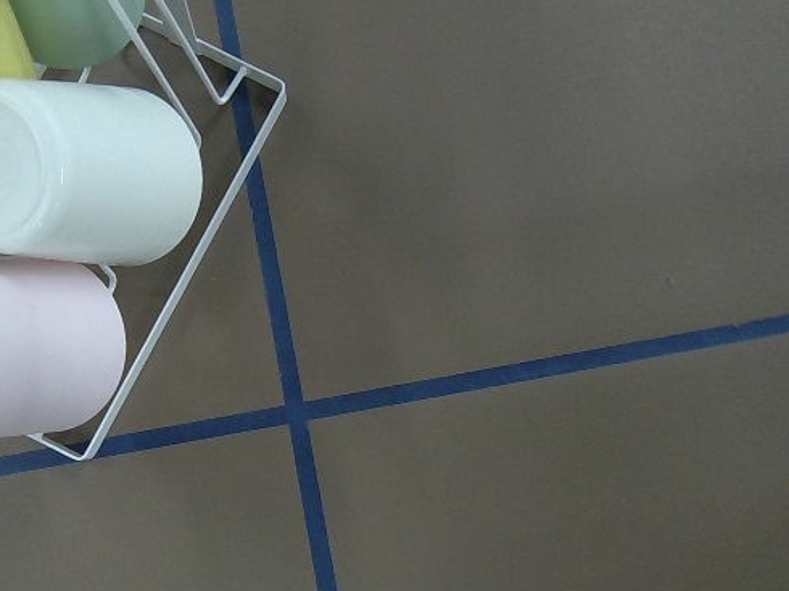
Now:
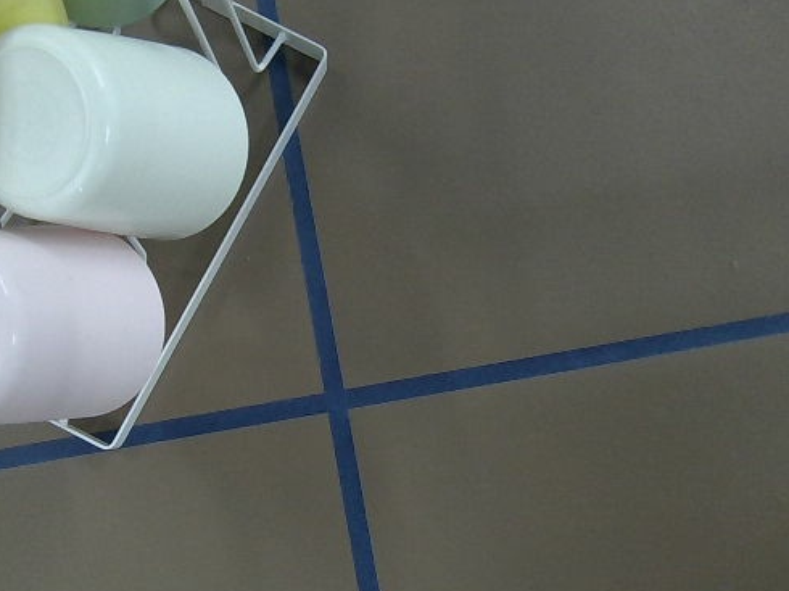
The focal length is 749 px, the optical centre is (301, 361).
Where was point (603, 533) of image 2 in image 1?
[548, 536]
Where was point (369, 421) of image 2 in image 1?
[327, 432]
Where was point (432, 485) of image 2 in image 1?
[387, 492]
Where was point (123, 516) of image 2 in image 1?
[96, 523]
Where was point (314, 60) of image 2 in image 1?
[274, 92]
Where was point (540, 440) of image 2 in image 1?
[488, 448]
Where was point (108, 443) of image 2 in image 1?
[81, 455]
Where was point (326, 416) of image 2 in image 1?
[287, 427]
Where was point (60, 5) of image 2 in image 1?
[24, 53]
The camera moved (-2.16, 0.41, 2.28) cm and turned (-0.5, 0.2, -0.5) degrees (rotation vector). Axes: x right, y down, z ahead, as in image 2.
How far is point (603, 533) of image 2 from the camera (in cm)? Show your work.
In image 1: (548, 536)
Lens distortion: small
With the camera's turn undone = (548, 536) rotated by (0.5, -0.2, 0.5) degrees = (543, 531)
Disparity in x = 543 − 603 = -60 px
Pixels from centre = 543 − 301 = 242 px
Depth = (focal length × move right − pixels from centre × move ahead) / disparity = (749 × (-2.16) − 242 × 2.28) / (-60) = (-1617.84 − 551.76) / (-60) = -2169.6 / (-60) = 36.2 cm
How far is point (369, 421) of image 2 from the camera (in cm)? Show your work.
In image 1: (327, 432)
Lens distortion: small
With the camera's turn undone = (327, 432) rotated by (0.5, -0.2, 0.5) degrees = (324, 426)
Disparity in x = 324 − 369 = -45 px
Pixels from centre = 324 − 301 = 23 px
Depth = (focal length × move right − pixels from centre × move ahead) / disparity = (749 × (-2.16) − 23 × 2.28) / (-45) = (-1617.84 − 52.44) / (-45) = -1670.28 / (-45) = 37.1 cm
